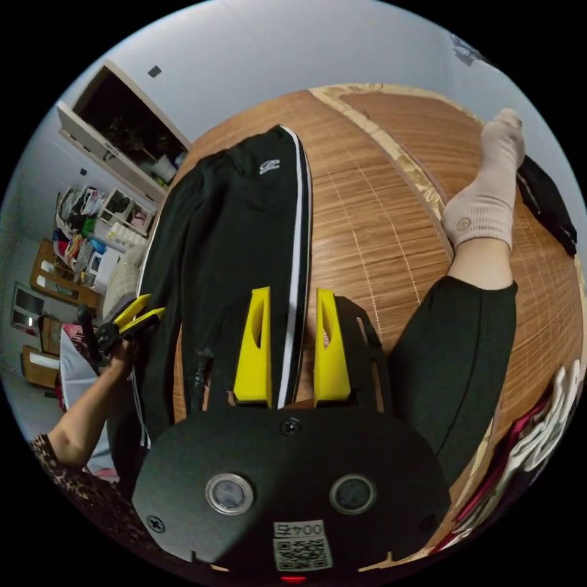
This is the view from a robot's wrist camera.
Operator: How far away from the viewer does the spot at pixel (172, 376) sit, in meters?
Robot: About 0.394 m.
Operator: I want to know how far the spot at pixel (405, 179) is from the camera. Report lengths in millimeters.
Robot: About 313 mm.
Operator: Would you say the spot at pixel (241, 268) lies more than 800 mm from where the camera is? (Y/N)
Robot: N.
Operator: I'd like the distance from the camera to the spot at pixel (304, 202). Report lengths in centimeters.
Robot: About 34.9 cm.
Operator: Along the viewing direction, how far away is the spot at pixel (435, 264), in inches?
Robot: About 10.1 in.
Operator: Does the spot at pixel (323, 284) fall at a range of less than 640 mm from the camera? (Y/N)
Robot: Y.
